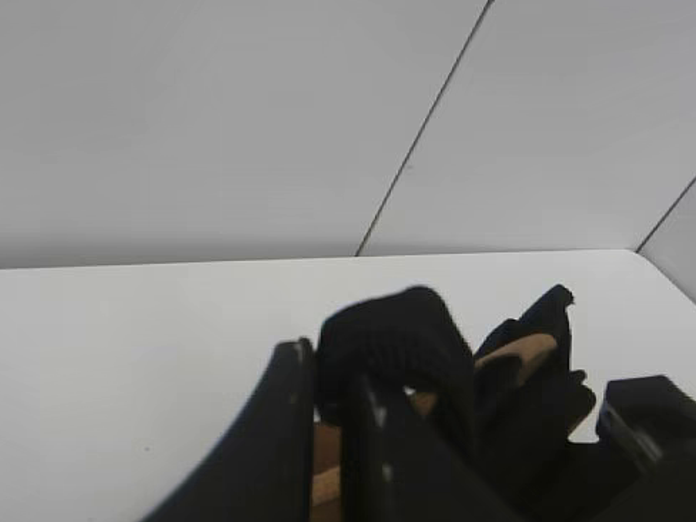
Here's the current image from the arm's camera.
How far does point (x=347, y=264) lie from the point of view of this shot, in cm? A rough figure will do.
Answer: Its depth is about 60 cm.
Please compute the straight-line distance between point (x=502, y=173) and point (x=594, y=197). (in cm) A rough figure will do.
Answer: Estimated: 14 cm.
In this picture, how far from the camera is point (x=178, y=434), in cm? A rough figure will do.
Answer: 41 cm, roughly.
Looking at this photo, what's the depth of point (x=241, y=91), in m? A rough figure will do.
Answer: 0.47 m or so.
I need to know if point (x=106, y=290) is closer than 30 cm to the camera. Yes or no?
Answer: no
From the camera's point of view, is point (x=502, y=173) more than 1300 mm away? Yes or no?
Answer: no
